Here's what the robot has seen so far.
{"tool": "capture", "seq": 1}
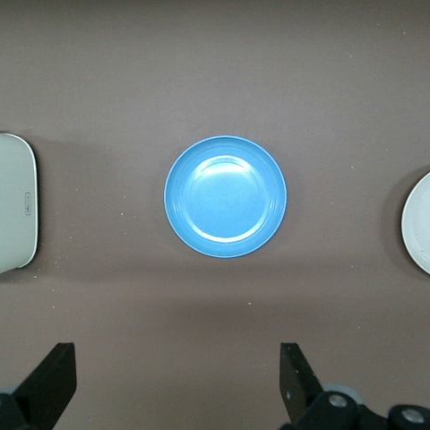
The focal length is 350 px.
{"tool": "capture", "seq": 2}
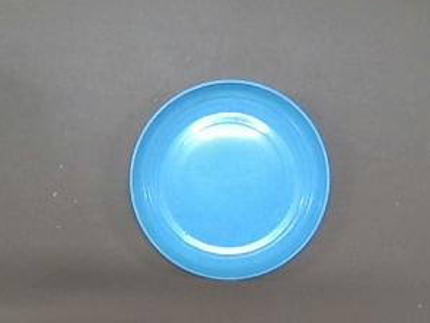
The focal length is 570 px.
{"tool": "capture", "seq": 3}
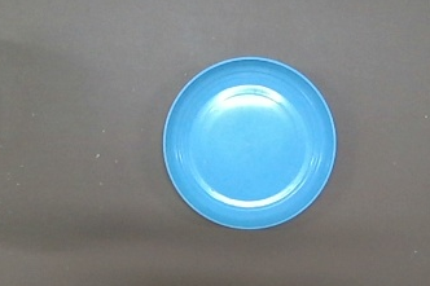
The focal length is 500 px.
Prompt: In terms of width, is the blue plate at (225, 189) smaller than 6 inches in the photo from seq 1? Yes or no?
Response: No

